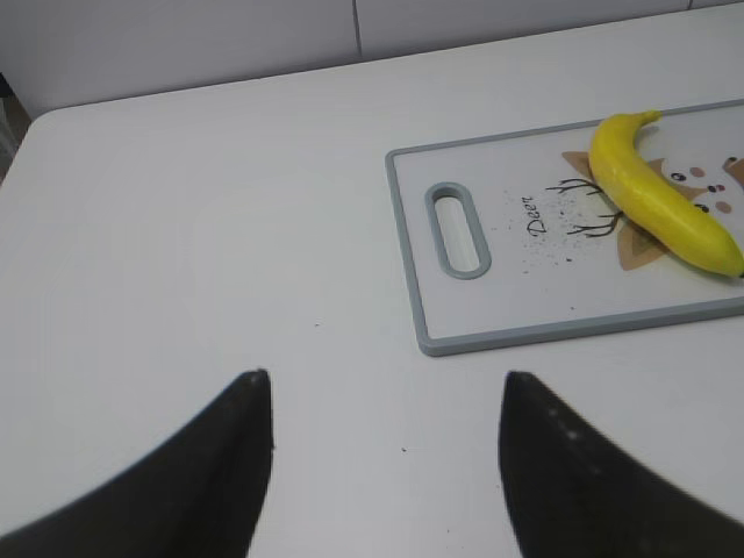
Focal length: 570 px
The board located at (x=500, y=302): how far in front of the fingers, along the direction the hand points? Roughly is fine. 0.28 metres.
Would the tool's pointing direction hit within 0.05 metres of the board located at (x=500, y=302)? True or false? False.
